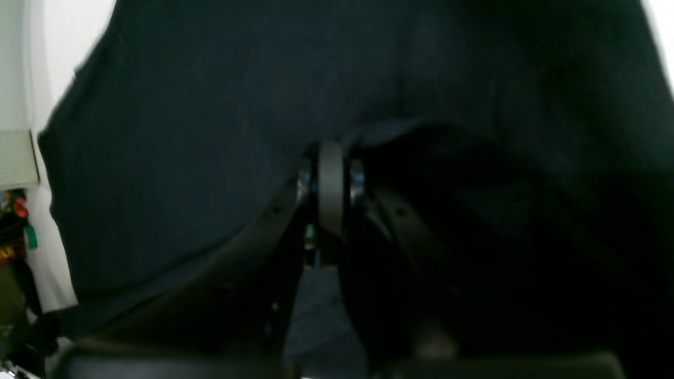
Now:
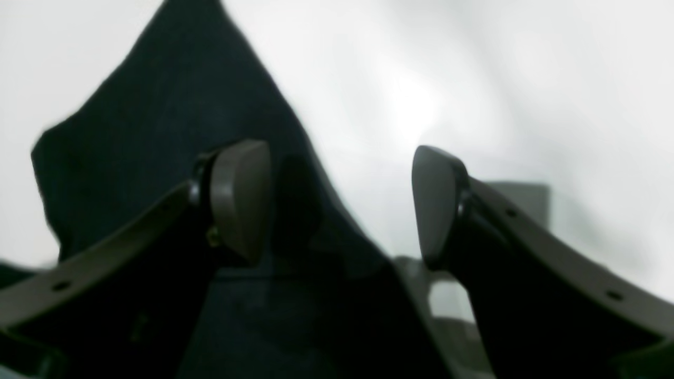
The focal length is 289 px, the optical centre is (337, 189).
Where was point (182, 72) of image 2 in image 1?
out of view
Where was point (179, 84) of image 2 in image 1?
out of view
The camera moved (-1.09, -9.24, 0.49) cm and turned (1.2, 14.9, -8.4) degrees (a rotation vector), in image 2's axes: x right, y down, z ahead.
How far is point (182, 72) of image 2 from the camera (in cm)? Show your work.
In image 1: out of view, so can't triangulate
Depth ~ 14.4 cm
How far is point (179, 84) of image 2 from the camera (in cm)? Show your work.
In image 1: out of view, so can't triangulate
Depth ~ 14.4 cm
